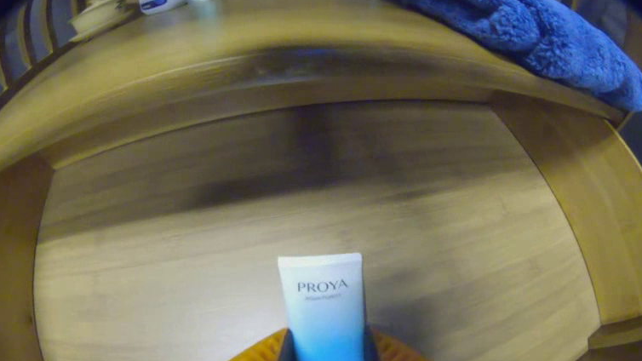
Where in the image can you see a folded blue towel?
[521, 19]

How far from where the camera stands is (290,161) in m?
0.212

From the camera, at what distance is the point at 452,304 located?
0.488 feet

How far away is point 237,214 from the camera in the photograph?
18.4cm

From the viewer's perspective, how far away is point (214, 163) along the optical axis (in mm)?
210

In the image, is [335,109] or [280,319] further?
[335,109]

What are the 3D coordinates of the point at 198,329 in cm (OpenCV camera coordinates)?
(-7.7, 10.0, 13.5)

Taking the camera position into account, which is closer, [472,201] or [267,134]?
[472,201]

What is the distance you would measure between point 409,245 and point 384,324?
0.062m

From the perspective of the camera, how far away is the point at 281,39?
9.0cm

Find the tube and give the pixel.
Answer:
(324, 339)

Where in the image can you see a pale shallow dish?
[99,14]

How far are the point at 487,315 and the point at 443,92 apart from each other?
0.240m

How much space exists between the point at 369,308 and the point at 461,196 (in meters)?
0.122

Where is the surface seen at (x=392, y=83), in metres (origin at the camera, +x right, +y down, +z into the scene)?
(0.063, -0.106, 0.241)

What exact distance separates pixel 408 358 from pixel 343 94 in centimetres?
23.6

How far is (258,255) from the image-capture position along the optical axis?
0.167 m

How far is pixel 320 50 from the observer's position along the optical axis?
0.272ft

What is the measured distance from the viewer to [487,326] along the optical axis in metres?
0.138

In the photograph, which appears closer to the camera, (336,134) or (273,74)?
(273,74)

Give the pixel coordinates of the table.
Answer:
(257, 42)
